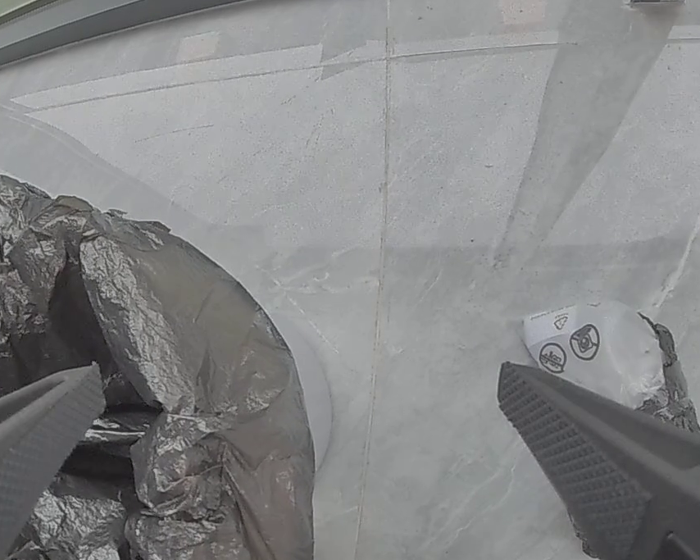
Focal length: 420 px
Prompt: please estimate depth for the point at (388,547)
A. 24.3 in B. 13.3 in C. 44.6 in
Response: B. 13.3 in

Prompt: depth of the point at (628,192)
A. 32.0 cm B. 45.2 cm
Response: A. 32.0 cm

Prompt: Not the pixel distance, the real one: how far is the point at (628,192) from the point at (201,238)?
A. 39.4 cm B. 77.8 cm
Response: A. 39.4 cm

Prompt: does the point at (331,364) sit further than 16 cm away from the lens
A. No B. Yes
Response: B. Yes

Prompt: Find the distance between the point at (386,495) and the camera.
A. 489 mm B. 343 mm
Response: B. 343 mm

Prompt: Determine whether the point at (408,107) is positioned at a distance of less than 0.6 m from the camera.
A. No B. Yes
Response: B. Yes

